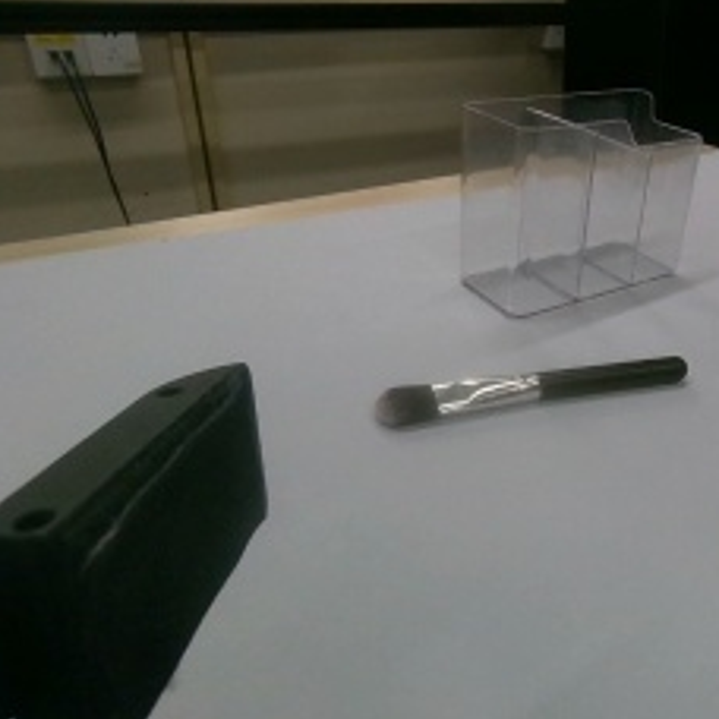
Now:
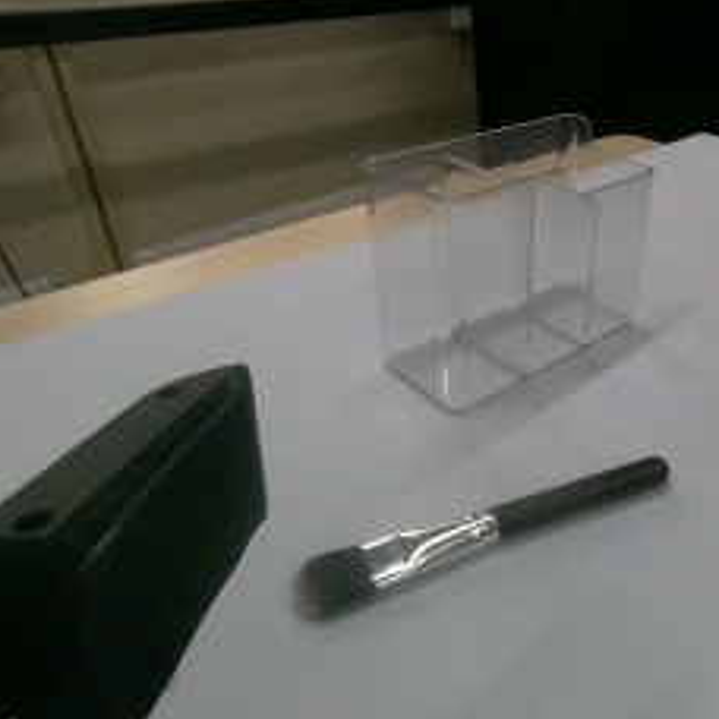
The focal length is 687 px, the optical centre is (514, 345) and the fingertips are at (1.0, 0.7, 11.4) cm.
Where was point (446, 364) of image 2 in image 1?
[511, 284]
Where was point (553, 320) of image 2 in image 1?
[605, 264]
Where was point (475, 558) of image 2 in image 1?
[519, 408]
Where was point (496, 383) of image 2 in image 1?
[552, 301]
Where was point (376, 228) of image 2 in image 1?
[467, 166]
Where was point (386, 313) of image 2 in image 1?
[466, 237]
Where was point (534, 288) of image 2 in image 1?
[589, 239]
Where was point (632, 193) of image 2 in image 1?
[681, 155]
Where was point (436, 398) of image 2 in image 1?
[501, 306]
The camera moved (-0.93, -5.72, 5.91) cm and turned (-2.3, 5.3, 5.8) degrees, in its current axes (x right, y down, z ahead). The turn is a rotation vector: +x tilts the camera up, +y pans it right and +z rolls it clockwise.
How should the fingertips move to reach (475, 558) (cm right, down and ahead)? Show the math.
Match in image 1: (519, 408)
Lens distortion: small
Without the rotation = (519, 408) rotated by (2.3, -5.3, -5.8) degrees = (460, 383)
Parallax in y = 383 - 558 = -175 px
Pixels from centre = 383 - 345 = 38 px
Depth = (focal length * move down - pixels from centre * move ahead) / parallax = (687 * (-5.72) - 38 * 5.91) / (-175) = (-3929.64 - 224.58) / (-175) = -4154.22 / (-175) = 23.7 cm
Right of the camera = (x - centre x) * depth / focal length = (475 - 514) * 23.7 / 687 = -1.3 cm
Down from the camera = (y - centre y) * depth / focal length = (558 - 345) * 23.7 / 687 = 7.3 cm
Offset = (right, down, depth) - fingertips = (-1.3, 7.3, 23.7) - (1.0, 0.7, 11.4) = (-2.3, 6.6, 12.3) cm
Between the fingers? no
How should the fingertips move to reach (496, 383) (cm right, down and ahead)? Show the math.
Match in image 1: (552, 301)
Lens distortion: small
Without the rotation = (552, 301) rotated by (2.3, -5.3, -5.8) degrees = (482, 273)
Parallax in y = 273 - 383 = -110 px
Pixels from centre = 273 - 345 = -72 px
Depth = (focal length * move down - pixels from centre * move ahead) / parallax = (687 * (-5.72) - (-72) * 5.91) / (-110) = (-3929.64 - (-425.52)) / (-110) = -3504.12 / (-110) = 31.9 cm
Right of the camera = (x - centre x) * depth / focal length = (496 - 514) * 31.9 / 687 = -0.8 cm
Down from the camera = (y - centre y) * depth / focal length = (383 - 345) * 31.9 / 687 = 1.8 cm
Offset = (right, down, depth) - fingertips = (-0.8, 1.8, 31.9) - (1.0, 0.7, 11.4) = (-1.8, 1.1, 20.5) cm
Between the fingers? no
